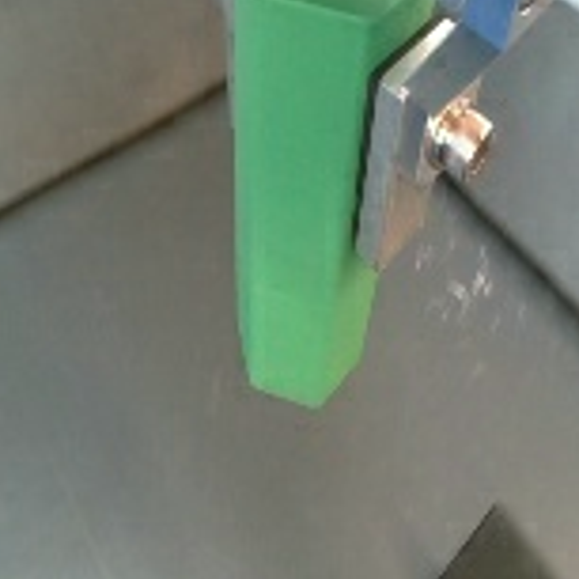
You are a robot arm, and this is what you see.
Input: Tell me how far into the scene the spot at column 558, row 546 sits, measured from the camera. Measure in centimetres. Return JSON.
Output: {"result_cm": 26.6}
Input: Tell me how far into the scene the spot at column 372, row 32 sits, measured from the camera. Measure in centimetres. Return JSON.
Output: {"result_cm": 11.3}
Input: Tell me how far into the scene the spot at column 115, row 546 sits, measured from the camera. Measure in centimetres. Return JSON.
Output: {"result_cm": 25.0}
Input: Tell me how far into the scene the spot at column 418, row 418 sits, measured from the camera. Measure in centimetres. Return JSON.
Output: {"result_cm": 29.0}
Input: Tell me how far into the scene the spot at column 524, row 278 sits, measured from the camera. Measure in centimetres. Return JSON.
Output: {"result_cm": 33.8}
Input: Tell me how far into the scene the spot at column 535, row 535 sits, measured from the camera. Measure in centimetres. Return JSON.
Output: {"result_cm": 26.8}
